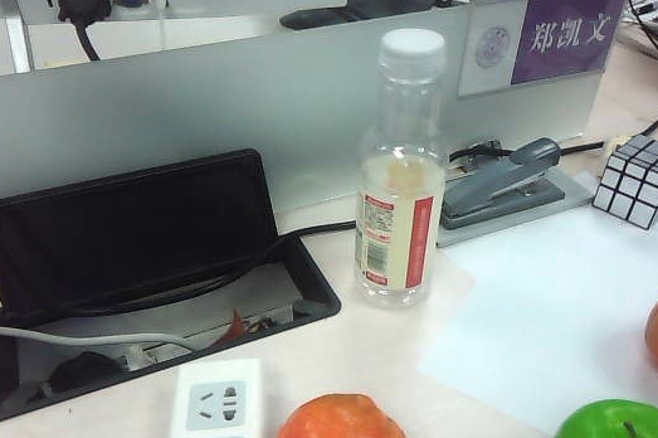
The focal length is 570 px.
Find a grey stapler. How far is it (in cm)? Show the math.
Pixel: (512, 184)
Edge pixels: (493, 162), (508, 213)
Apparent size = √((508 - 493)² + (213 - 162)²) = 53 px
Actual size ≈ 5.0 cm
Depth = focal length · actual size / apparent size = 570 · 5.0 / 53 = 53.8 cm
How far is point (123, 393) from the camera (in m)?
0.399
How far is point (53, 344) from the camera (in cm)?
42.3
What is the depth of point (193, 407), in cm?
35.0
